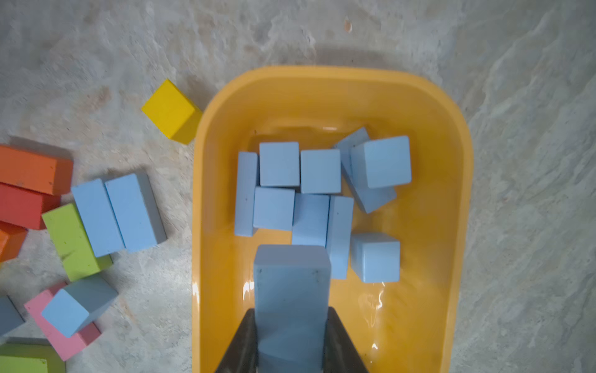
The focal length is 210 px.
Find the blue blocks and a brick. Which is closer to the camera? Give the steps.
Blue blocks: pixel (319, 171), depth ≈ 15.6 cm
Brick: pixel (291, 273), depth ≈ 7.4 cm
Compare the depths: 7.4 < 15.6
Closer to the camera: brick
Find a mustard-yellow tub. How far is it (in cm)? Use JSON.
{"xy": [458, 194], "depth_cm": 12.5}
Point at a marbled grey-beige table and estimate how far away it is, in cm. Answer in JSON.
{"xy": [515, 97], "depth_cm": 18.1}
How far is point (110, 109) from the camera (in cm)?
18.9
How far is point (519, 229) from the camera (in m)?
0.191
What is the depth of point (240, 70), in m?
0.184
